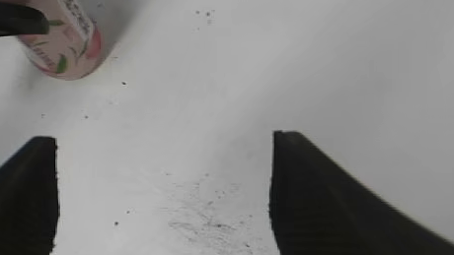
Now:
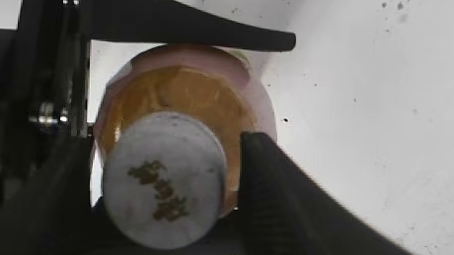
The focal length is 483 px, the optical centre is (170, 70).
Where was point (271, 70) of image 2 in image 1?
[119, 54]
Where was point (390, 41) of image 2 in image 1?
[200, 43]
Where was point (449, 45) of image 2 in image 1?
[238, 49]
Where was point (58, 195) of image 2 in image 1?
on the gripper
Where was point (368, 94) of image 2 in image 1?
[183, 77]
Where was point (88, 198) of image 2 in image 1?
on the gripper
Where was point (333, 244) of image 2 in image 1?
on the gripper
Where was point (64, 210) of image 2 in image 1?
on the gripper
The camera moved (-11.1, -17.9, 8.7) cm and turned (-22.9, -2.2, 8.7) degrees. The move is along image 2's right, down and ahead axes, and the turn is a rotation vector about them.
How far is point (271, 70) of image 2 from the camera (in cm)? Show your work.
Same point in image 1: (119, 54)
Lens distortion: small
Without the rotation = (119, 54) rotated by (22.9, 2.2, -8.7) degrees = (116, -144)
Disparity in y = -144 - 70 = -214 px
Pixels from centre = -144 - 70 = -214 px
Depth = (focal length * move down - pixels from centre * move ahead) / disparity = (483 * (-17.9) - (-214) * 8.7) / (-214) = (-8645.7 - (-1861.8)) / (-214) = -6783.9 / (-214) = 31.7 cm
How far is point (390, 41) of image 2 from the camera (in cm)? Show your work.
Same point in image 1: (200, 43)
Lens distortion: small
Without the rotation = (200, 43) rotated by (22.9, 2.2, -8.7) degrees = (202, -173)
Disparity in y = -173 - 41 = -214 px
Pixels from centre = -173 - 70 = -243 px
Depth = (focal length * move down - pixels from centre * move ahead) / disparity = (483 * (-17.9) - (-243) * 8.7) / (-214) = (-8645.7 - (-2114.1)) / (-214) = -6531.6 / (-214) = 30.5 cm
